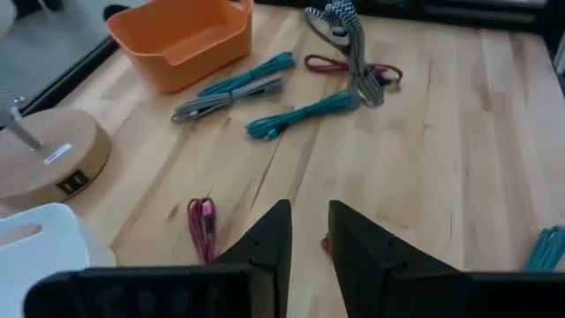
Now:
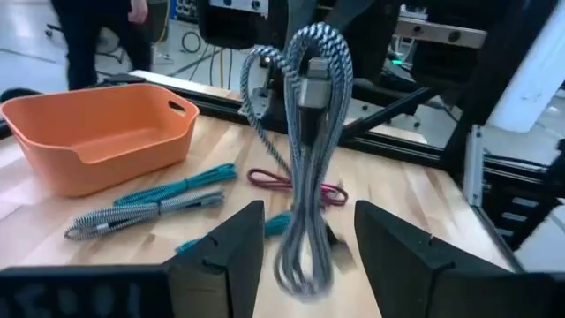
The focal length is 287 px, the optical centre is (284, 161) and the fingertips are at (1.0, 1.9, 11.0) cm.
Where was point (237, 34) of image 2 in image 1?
out of view
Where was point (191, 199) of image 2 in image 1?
[255, 87]
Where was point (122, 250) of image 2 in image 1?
[210, 129]
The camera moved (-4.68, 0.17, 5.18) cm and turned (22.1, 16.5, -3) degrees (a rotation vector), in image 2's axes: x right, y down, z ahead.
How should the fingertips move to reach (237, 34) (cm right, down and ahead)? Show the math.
In image 1: out of view, so can't triangulate
Estimated depth ~ 20.3 cm
Right of the camera = (x - centre x) * depth / focal length = (237 - 284) * 20.3 / 287 = -3.3 cm
Down from the camera = (y - centre y) * depth / focal length = (34 - 161) * 20.3 / 287 = -9.0 cm
From the fingertips = (right, down, depth) - fingertips = (-3.3, -9.0, 20.3) - (1.0, 1.9, 11.0) = (-4.3, -10.9, 9.3) cm
Between the fingers? no
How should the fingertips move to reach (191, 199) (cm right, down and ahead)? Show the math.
In image 1: (255, 87)
Lens distortion: small
Without the rotation = (255, 87) rotated by (-22.1, -16.5, 3) degrees = (169, 195)
Shift in x = 169 - 191 = -22 px
Pixels from centre = 169 - 284 = -115 px
Depth = (focal length * move right - pixels from centre * move ahead) / shift = (287 * (-4.68) - (-115) * 5.18) / (-22) = (-1343.16 - (-595.7)) / (-22) = -747.46 / (-22) = 34.0 cm
Right of the camera ~ -11.2 cm
Down from the camera ~ 4.4 cm
From the fingertips = (right, down, depth) - fingertips = (-11.2, 4.4, 34.0) - (1.0, 1.9, 11.0) = (-12.2, 2.5, 23.0) cm
Between the fingers? no
